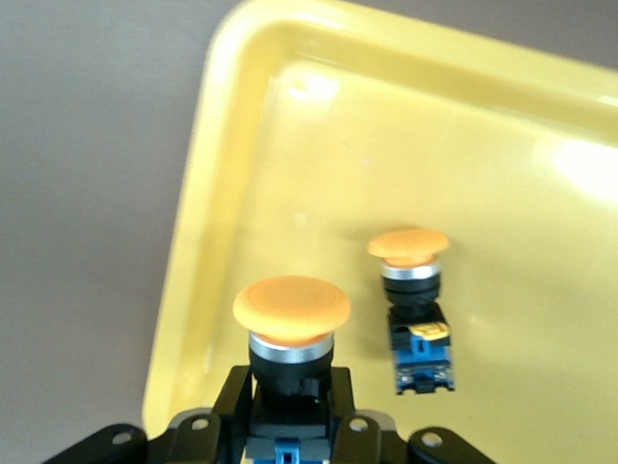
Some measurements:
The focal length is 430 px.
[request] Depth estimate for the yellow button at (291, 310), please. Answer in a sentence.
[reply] Its depth is about 14.1 centimeters.
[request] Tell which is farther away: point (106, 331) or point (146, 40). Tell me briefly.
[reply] Looks like point (106, 331).
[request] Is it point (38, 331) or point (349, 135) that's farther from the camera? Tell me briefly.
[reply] Farther: point (38, 331)
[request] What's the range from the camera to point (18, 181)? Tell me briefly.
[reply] 26.0 centimeters, roughly.
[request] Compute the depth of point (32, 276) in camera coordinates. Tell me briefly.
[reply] 27.2 centimeters, roughly.
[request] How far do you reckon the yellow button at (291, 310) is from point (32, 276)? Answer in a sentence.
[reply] I get 21.4 centimeters.
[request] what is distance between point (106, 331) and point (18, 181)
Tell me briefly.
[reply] About 10.5 centimeters.
